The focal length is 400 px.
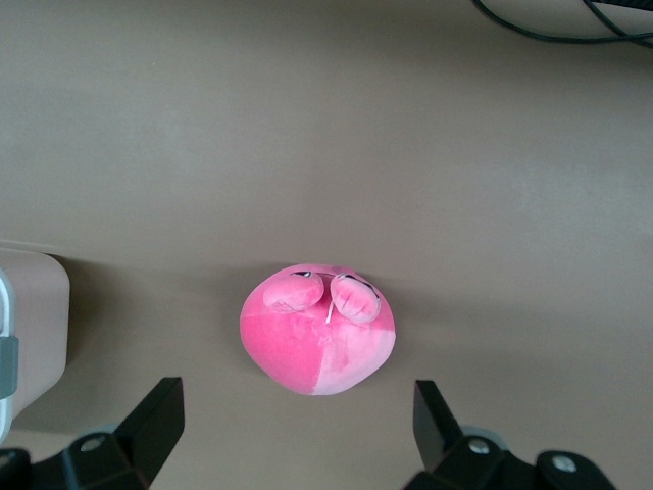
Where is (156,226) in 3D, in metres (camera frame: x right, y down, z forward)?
(-0.235, -0.028, 0.536)

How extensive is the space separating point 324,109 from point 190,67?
0.186m

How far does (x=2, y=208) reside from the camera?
1.747 ft

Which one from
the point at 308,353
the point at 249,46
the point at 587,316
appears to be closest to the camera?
the point at 308,353

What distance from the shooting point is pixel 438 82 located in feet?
1.706

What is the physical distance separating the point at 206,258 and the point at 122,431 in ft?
1.454

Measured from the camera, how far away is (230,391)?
558 millimetres

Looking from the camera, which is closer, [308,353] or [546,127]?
[308,353]

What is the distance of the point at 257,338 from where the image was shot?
1.460ft

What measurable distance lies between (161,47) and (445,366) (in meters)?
0.579

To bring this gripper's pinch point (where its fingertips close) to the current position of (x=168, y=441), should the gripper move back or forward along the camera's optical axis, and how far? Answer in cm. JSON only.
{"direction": "back", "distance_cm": 2.8}

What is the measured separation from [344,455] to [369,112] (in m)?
0.483

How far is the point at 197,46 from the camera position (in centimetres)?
51.5

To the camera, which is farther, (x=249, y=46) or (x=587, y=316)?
(x=587, y=316)

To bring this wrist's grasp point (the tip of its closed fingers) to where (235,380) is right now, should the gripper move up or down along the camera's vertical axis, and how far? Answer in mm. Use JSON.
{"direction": "down", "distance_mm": 129}

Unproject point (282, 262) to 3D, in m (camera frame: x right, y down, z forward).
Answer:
(-0.064, 0.022, 0.542)

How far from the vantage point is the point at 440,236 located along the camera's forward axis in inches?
21.22

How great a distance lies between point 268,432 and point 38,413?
1.084 feet

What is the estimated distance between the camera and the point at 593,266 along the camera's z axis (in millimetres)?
543

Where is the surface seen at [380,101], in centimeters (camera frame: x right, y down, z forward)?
(6.8, -19.2, 52.2)

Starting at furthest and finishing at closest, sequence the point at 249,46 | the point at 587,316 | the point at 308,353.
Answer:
the point at 587,316 > the point at 249,46 > the point at 308,353

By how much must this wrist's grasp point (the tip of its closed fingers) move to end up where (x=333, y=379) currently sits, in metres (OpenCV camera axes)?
(0.015, 0.086, 0.270)

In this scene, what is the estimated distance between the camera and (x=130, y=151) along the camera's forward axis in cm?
52.7

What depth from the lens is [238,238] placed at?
1.766 feet

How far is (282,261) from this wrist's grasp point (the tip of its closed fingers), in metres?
0.383

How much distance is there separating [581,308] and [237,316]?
0.481 m
